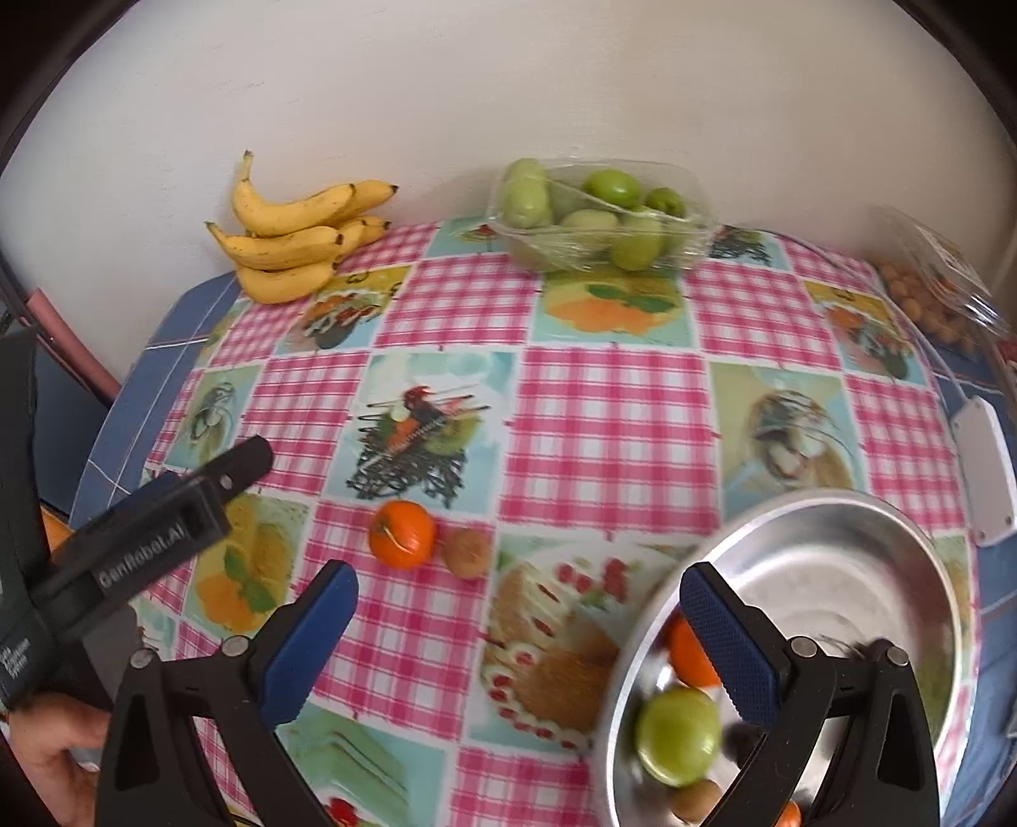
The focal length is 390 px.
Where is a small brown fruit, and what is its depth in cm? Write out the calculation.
Position in the image: (465, 553)
Edge pixels: (466, 528), (466, 579)
Span in pixels = 579 - 528 = 51 px
Physical span: about 2.6 cm
Depth = focal length * physical span / span in pixels = 390 * 2.6 / 51 = 19.9 cm
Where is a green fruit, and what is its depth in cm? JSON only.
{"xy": [679, 736], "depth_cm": 12.0}
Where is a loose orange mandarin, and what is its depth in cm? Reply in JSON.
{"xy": [402, 533], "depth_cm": 18.6}
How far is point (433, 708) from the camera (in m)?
0.168
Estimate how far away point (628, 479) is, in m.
0.213
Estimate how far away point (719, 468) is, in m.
0.206
